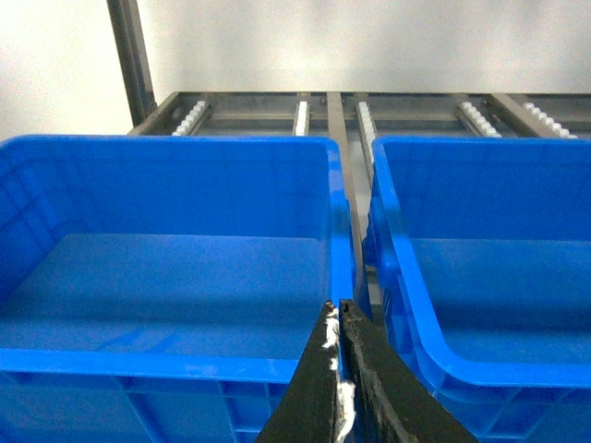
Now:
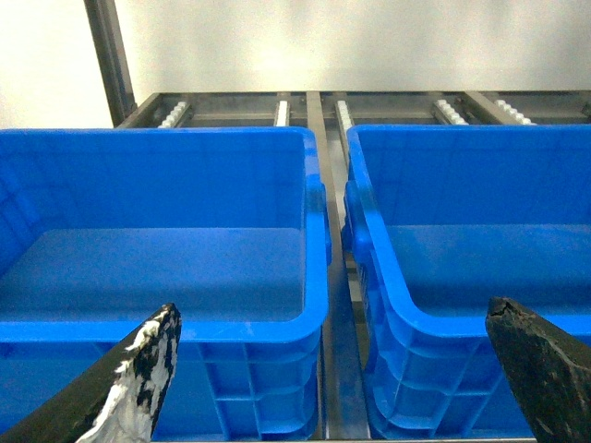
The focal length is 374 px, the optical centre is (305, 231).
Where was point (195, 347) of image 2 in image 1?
[215, 382]
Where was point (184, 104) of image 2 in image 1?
[203, 104]
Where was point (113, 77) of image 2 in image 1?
[133, 76]
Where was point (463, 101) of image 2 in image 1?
[488, 104]
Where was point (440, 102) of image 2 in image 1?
[464, 105]
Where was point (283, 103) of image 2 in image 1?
[303, 104]
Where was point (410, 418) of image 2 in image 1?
out of view
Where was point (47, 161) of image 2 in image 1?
[68, 167]
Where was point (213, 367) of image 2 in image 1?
[233, 401]
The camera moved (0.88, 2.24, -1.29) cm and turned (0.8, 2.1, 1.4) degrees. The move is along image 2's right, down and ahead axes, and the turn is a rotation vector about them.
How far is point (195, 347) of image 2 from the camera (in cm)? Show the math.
Match in image 1: (215, 382)
Lens distortion: small
Without the rotation = (215, 382) rotated by (-0.8, -2.1, -1.4) degrees = (204, 392)
Parallax in y = 392 - 347 = 45 px
Pixels from centre = 392 - 231 = 161 px
Depth = (focal length * move down - pixels from centre * move ahead) / parallax = (374 * 2.24 - 161 * (-1.29)) / 45 = (837.76 - (-207.69)) / 45 = 1045.45 / 45 = 23.2 cm
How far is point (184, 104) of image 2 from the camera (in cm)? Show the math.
Match in image 1: (203, 104)
Lens distortion: small
Without the rotation = (203, 104) rotated by (-0.8, -2.1, -1.4) degrees = (186, 111)
Parallax in y = 111 - 104 = 7 px, too small to triangulate
Depth by eye: about 103.2 cm
